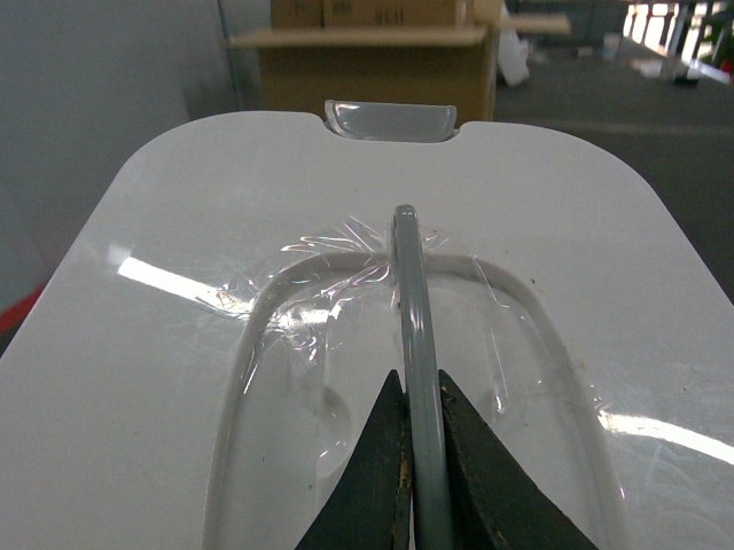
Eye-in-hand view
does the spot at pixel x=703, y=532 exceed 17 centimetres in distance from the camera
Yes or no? No
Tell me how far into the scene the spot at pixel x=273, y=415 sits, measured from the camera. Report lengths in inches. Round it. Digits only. 5
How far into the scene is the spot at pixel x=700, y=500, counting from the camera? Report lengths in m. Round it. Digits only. 0.11
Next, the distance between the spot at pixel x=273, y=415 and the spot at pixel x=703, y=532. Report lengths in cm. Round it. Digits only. 11
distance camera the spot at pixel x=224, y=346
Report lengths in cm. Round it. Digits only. 14
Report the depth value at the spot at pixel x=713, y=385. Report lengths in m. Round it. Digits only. 0.13
